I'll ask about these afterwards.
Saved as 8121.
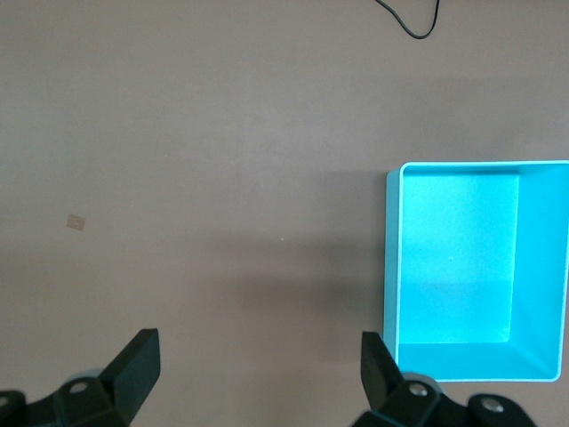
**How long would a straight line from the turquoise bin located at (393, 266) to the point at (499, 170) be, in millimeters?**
247 millimeters

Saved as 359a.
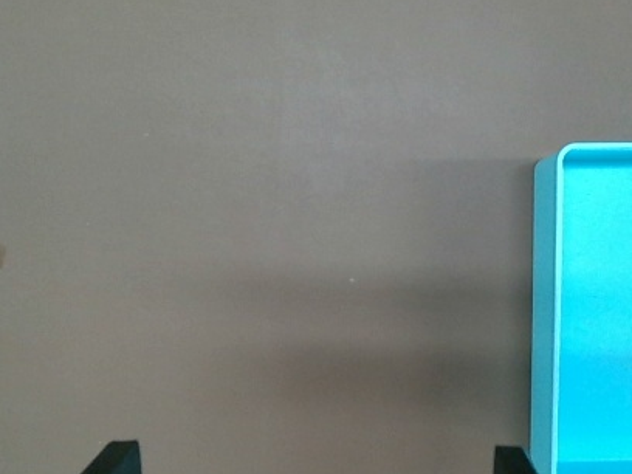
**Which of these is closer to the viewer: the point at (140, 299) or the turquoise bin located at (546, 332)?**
the turquoise bin located at (546, 332)

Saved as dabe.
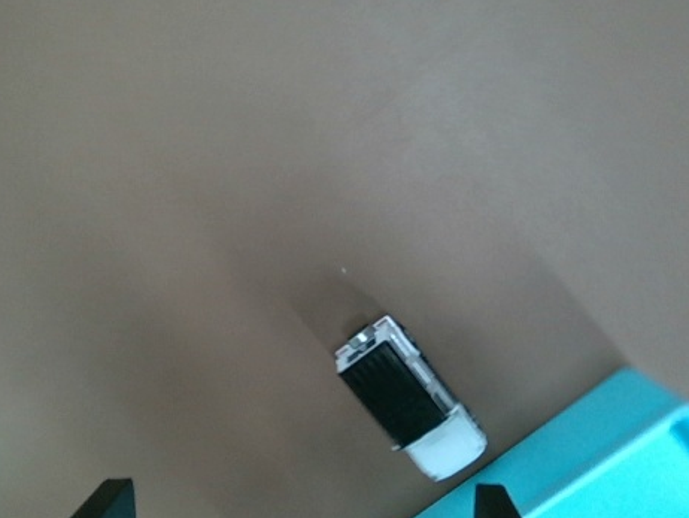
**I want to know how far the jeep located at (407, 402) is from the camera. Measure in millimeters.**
384 millimeters

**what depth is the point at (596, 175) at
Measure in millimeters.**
403 millimeters

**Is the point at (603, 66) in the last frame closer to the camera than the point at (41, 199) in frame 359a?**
yes

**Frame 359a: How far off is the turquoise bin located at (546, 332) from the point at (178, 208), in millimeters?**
359 millimeters

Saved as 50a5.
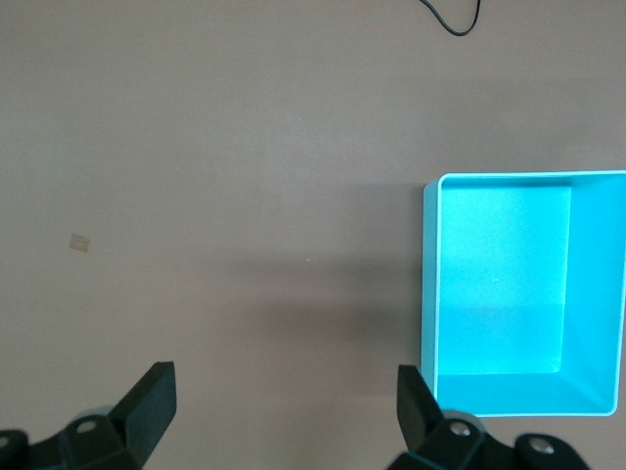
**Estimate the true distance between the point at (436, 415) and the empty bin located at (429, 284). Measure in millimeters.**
433 millimeters

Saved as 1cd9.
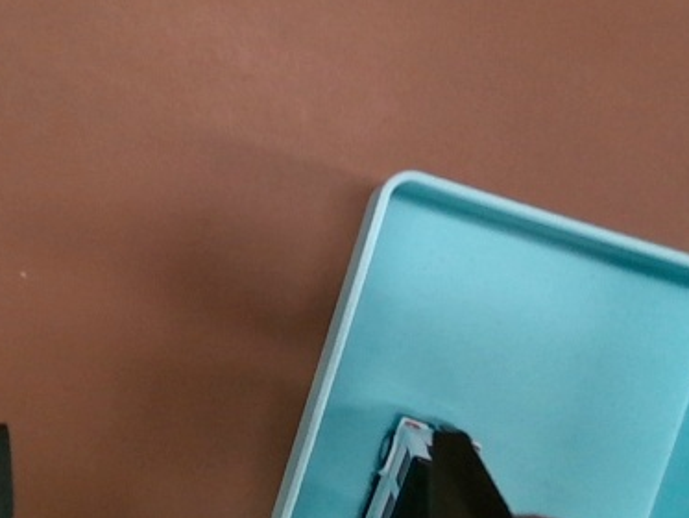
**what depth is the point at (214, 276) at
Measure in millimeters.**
429 millimeters

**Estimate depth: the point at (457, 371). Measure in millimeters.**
447 millimeters

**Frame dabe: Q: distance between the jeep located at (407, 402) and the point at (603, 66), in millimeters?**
262 millimeters

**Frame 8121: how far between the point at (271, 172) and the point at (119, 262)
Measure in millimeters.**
307 millimeters

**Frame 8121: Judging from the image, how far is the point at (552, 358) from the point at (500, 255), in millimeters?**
163 millimeters

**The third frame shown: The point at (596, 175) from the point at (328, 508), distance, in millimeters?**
328 millimeters

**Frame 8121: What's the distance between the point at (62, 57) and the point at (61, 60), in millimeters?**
5 millimeters

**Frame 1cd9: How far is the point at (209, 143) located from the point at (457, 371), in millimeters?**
202 millimeters

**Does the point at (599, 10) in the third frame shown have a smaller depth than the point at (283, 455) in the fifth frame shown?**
yes

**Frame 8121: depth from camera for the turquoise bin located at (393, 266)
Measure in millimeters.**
513 millimeters

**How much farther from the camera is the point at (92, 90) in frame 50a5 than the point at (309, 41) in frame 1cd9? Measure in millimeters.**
145 millimeters

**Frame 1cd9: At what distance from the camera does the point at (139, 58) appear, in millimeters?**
406 millimeters

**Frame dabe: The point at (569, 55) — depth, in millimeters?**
394 millimeters

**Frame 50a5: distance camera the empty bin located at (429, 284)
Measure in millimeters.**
529 millimeters

